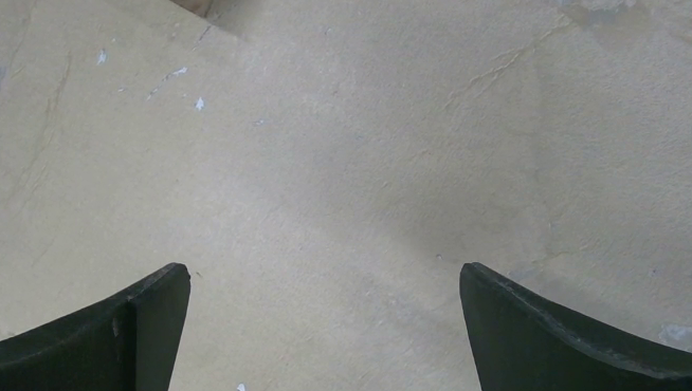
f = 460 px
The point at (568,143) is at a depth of 8 inches.
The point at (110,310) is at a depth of 4 inches.
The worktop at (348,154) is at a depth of 9 inches.
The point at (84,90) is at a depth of 11 inches.
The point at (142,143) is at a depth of 10 inches.
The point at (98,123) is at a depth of 11 inches.
